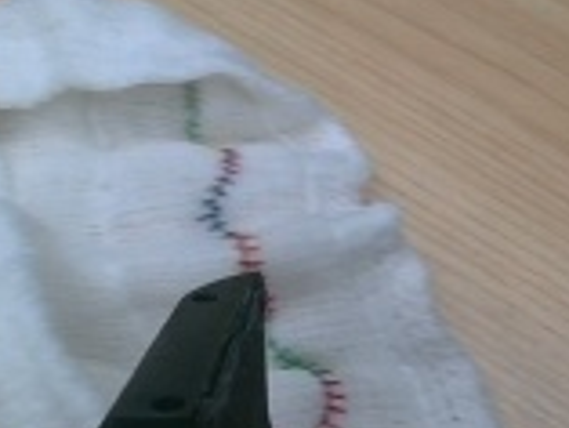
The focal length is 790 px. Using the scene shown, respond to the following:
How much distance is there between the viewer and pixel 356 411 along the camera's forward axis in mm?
145

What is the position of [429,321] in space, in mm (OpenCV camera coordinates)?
(29, 21, 155)

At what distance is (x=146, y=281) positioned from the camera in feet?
0.501

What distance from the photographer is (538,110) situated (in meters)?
0.186

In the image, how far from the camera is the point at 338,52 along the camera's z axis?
0.638 ft

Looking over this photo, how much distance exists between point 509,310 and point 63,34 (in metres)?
0.110

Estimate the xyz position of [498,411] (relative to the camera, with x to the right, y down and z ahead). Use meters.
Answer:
(0.041, 0.038, 0.145)

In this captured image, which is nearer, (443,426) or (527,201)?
(443,426)

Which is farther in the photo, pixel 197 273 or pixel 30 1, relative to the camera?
pixel 30 1

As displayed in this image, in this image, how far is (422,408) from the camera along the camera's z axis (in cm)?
14.5

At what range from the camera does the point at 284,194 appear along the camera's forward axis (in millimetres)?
163

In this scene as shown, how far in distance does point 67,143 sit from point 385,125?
0.227 feet

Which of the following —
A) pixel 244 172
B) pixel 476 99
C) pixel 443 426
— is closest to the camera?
pixel 443 426

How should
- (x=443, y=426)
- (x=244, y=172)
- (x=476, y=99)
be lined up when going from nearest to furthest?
(x=443, y=426), (x=244, y=172), (x=476, y=99)

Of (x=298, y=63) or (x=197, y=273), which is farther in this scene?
(x=298, y=63)

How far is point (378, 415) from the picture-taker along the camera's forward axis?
0.474 ft

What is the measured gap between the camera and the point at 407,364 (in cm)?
15.0

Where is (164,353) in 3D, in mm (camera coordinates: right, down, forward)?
(-12, 14, 81)

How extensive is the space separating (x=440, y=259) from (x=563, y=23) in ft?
0.268

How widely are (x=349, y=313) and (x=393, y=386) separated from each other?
17 millimetres

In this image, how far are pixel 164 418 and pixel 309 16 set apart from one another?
150mm

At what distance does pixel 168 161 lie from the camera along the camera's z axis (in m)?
0.167

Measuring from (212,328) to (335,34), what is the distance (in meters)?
0.128
